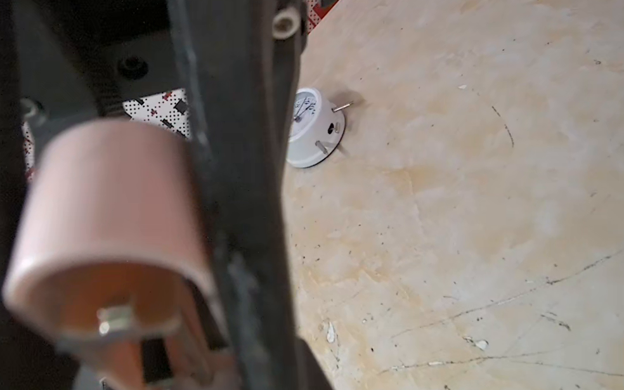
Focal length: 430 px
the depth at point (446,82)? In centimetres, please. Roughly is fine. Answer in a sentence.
The depth is 46 cm.
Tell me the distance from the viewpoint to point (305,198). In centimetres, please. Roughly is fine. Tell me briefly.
Somewhere near 51 cm.
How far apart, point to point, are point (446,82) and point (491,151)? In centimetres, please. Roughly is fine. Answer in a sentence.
It comes to 10 cm.
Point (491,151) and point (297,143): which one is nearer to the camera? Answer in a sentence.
Point (491,151) is the nearer one.
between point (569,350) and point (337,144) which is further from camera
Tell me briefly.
Point (337,144).
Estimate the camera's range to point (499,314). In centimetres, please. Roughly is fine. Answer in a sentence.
Its depth is about 33 cm.
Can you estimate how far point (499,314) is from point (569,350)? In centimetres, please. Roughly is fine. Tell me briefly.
Approximately 4 cm.
